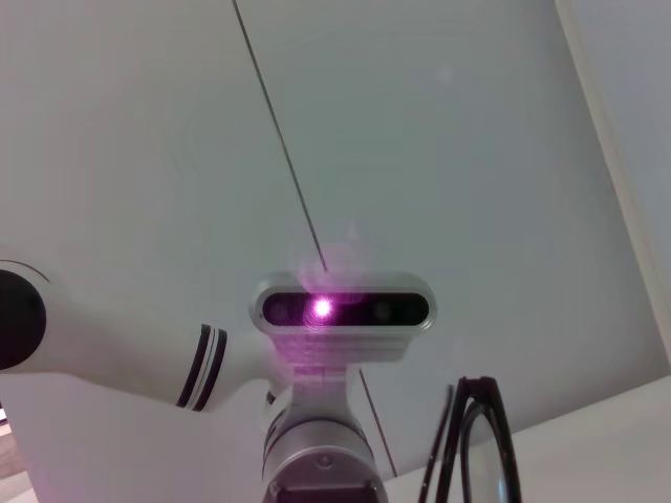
(1) I want to know how far the spot at pixel (331,241) is from the spot at pixel (390,24). (Unit: millimetres)
Solution: 268 millimeters.
(2) I need the actual distance from the spot at pixel (615,124) to the spot at pixel (66,410), not the on-screen one. (Unit: millimetres)
Solution: 744 millimeters.
(3) Distance of the spot at pixel (615,124) from the lens? (Unit: millimetres)
Solution: 812 millimeters.
(4) Depth to the spot at pixel (66,410), please. (Unit: millimetres)
Solution: 717 millimeters.
(5) How far into the scene is the spot at pixel (354,171), counting from the camera? (Unit: millimetres)
Solution: 761 millimeters.
